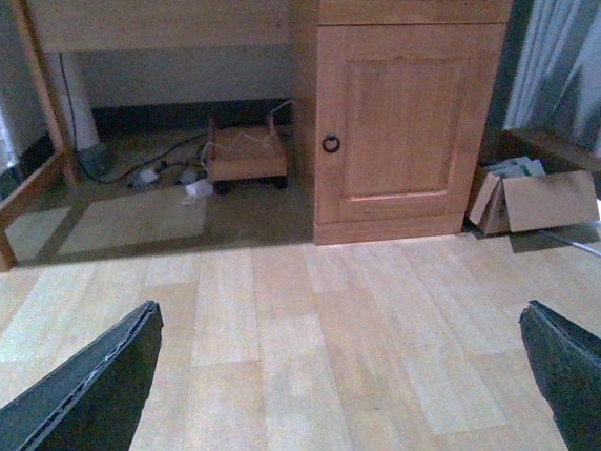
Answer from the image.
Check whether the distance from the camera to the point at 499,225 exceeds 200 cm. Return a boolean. false
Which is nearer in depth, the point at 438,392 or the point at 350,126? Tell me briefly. I'd say the point at 438,392.
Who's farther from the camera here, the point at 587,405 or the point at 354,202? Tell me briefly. Probably the point at 354,202.
